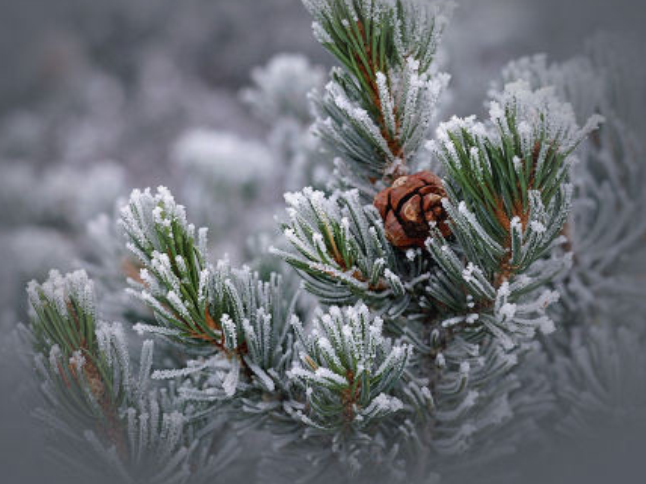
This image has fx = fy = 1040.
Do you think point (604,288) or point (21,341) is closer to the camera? Point (21,341)
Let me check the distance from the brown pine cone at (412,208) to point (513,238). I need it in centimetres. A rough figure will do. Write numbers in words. Five centimetres
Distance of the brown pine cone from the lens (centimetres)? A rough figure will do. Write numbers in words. Forty-five centimetres
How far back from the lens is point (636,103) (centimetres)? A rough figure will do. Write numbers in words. Fifty-nine centimetres
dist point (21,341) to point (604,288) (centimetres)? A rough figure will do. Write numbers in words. Thirty-two centimetres
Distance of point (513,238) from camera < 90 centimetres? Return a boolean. True
